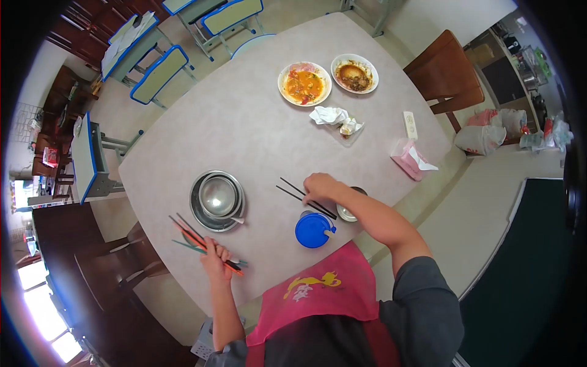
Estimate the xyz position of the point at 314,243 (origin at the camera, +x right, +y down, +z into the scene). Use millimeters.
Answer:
(54, 143, 463)

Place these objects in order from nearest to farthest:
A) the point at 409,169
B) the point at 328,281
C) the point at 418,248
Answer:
the point at 418,248 → the point at 328,281 → the point at 409,169

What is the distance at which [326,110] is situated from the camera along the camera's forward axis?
1.927 feet

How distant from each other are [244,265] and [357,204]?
1.219 feet

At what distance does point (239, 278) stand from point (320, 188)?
469 millimetres

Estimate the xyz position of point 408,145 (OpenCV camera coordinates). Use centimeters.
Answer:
(40.5, -14.7, 56.2)

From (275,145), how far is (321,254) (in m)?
0.421

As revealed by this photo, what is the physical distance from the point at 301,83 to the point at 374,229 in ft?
1.821

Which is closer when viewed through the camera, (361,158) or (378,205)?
(378,205)

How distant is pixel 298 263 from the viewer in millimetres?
644

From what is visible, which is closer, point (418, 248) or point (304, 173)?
point (418, 248)

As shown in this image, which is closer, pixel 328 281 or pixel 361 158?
pixel 328 281

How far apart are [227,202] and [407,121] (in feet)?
2.413

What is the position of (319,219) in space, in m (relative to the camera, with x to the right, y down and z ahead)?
(0.064, 0.080, 0.454)

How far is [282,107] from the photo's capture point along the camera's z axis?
62.9 cm

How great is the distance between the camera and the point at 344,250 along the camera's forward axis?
617mm

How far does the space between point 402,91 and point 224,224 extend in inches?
34.69

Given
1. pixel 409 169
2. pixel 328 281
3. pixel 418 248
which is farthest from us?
pixel 409 169

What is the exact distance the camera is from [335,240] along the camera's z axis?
0.642 m

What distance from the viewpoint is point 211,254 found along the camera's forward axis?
16.54 inches

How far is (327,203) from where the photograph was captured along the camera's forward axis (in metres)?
0.638

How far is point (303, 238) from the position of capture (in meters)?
0.465

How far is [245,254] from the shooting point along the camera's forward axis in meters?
0.640
